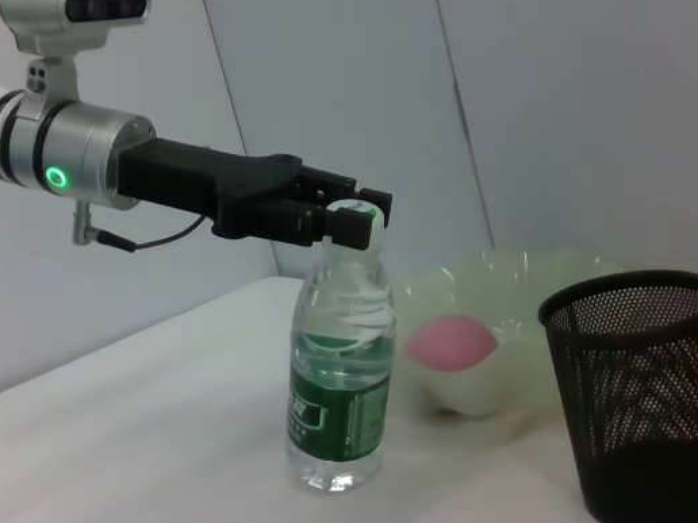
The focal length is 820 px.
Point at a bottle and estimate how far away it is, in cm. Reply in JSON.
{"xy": [340, 385], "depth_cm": 45.9}
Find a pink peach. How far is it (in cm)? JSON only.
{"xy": [453, 345], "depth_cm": 53.2}
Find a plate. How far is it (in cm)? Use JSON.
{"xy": [536, 281], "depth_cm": 65.0}
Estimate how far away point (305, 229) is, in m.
0.430
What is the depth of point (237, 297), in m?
0.992
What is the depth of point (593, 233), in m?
0.617
